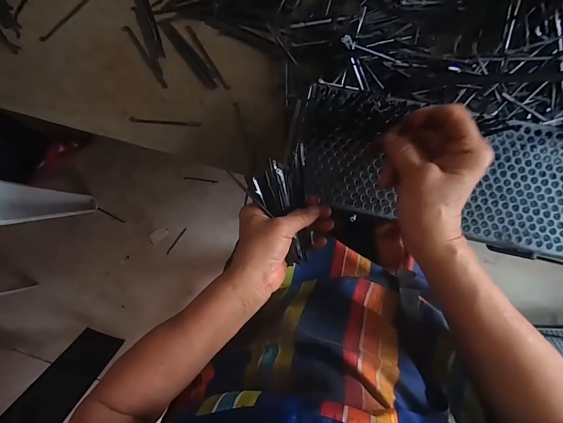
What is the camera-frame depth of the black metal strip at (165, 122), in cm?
49.8
